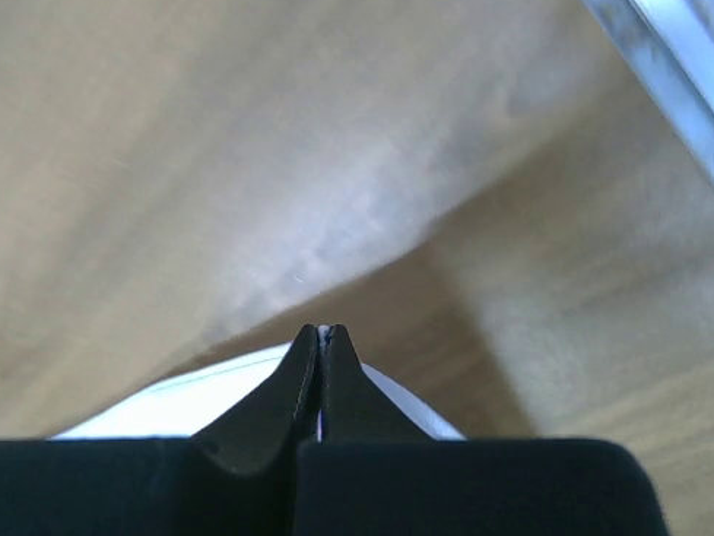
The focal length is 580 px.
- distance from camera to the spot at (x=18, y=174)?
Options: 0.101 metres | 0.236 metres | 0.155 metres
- 0.236 metres
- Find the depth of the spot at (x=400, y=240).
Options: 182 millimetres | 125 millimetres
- 182 millimetres
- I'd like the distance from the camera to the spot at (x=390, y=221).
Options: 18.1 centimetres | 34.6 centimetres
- 18.1 centimetres
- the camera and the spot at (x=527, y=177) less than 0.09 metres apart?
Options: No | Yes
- No
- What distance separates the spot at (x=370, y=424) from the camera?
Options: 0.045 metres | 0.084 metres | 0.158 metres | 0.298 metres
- 0.084 metres
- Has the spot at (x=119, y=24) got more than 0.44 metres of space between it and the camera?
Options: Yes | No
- No
